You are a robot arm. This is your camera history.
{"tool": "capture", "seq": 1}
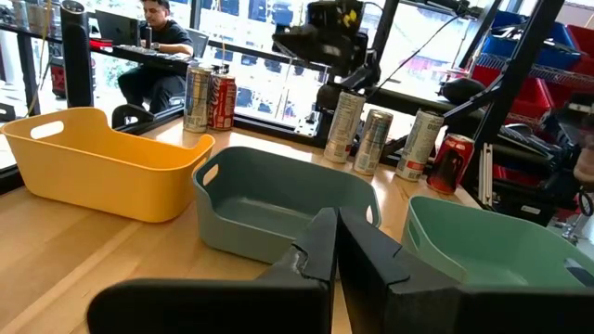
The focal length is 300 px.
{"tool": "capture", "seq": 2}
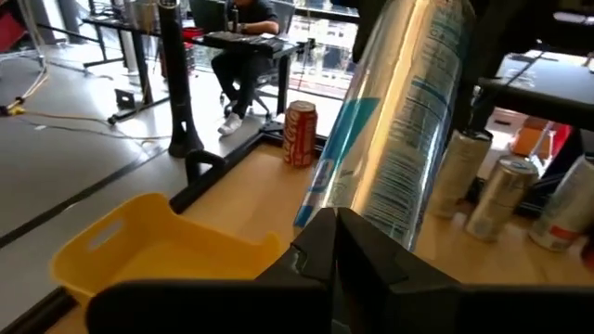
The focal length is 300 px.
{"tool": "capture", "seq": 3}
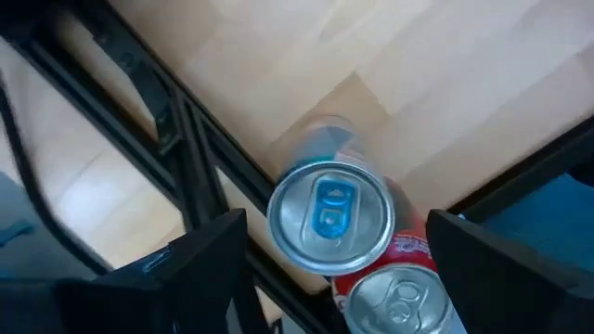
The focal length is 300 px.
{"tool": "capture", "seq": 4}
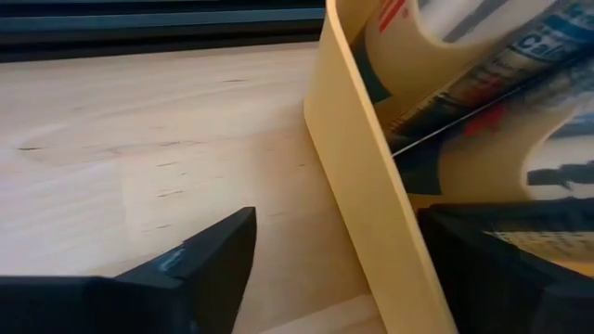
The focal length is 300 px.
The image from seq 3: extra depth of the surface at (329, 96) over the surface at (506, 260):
0.6 feet
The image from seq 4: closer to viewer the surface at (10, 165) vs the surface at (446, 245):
The surface at (446, 245)
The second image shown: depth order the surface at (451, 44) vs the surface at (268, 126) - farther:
The surface at (268, 126)
